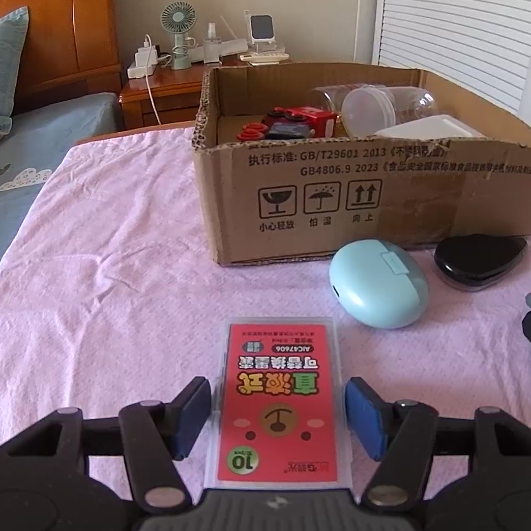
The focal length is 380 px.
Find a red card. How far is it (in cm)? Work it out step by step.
Position in the image: (276, 425)
Endpoints: (221, 403), (334, 403)
Span in pixels = 334 - 221 = 113 px
Real span ≈ 4.5 cm
Depth = focal length × real span / span in pixels = 380 × 4.5 / 113 = 15.1 cm
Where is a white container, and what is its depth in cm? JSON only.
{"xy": [370, 111], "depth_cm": 28.8}
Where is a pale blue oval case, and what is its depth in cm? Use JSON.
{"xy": [381, 286], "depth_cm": 18.5}
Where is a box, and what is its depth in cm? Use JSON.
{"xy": [276, 201], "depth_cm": 19.5}
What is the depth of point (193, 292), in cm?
21.0
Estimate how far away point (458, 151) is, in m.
0.19
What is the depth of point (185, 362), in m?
0.18
